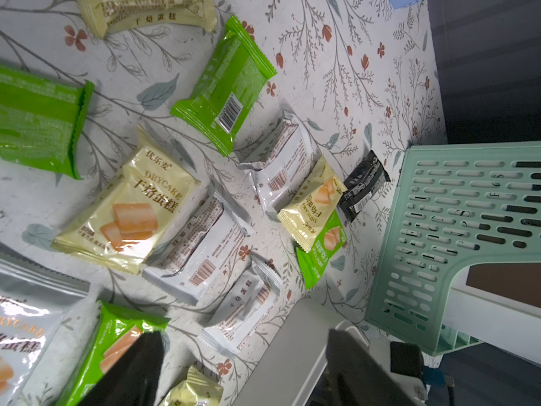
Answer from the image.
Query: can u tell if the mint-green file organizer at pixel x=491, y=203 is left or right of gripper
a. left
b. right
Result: b
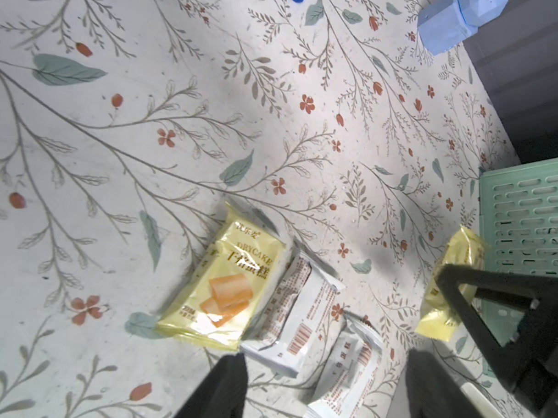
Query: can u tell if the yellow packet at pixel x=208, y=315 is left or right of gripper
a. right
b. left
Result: b
